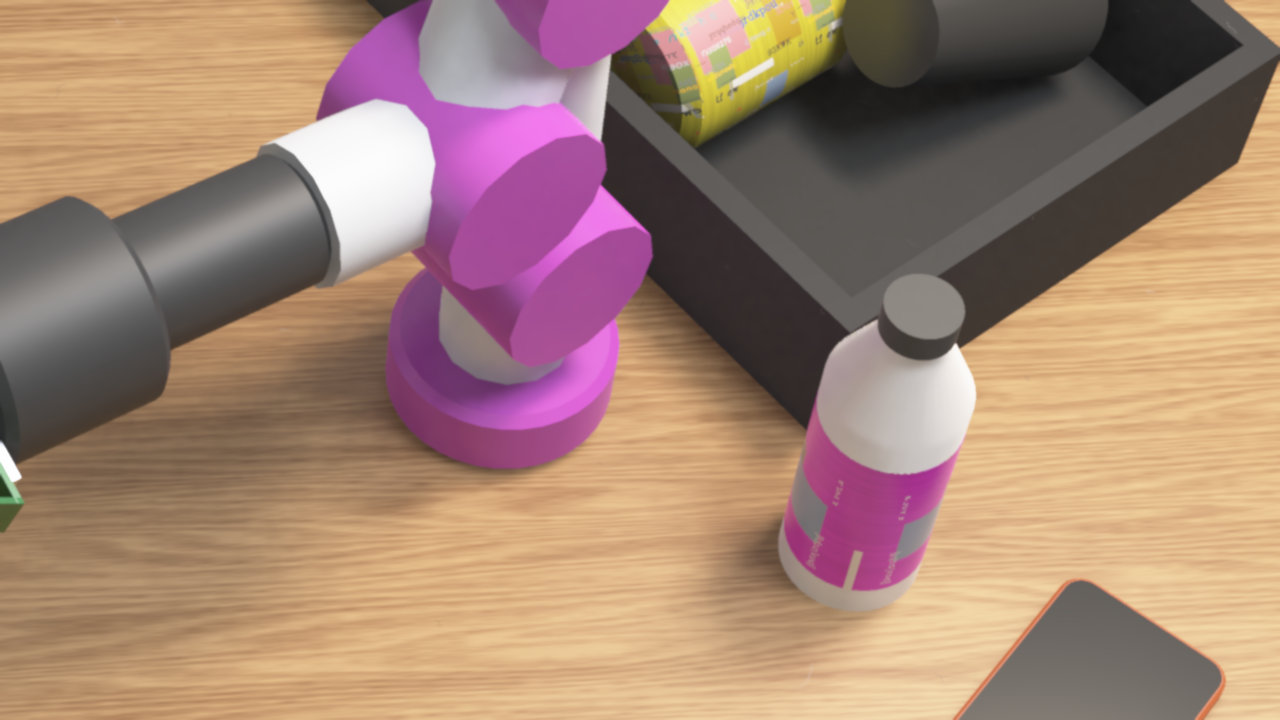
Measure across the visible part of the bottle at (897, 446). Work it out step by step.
Actual size ≈ 5.7 cm
Opposite edges: (811, 418), (954, 465)
Size in pixels = √((954 - 811)² + (465 - 418)²) = 151 px
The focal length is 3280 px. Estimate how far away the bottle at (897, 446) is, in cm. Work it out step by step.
Depth = focal length · actual size / size in pixels = 3280 · 5.7 / 151 = 123.8 cm
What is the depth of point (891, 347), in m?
1.195
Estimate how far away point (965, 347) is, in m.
1.390
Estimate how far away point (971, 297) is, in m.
1.357
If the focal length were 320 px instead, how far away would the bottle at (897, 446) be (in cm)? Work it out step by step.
Depth = focal length · actual size / size in pixels = 320 · 5.7 / 151 = 12.1 cm
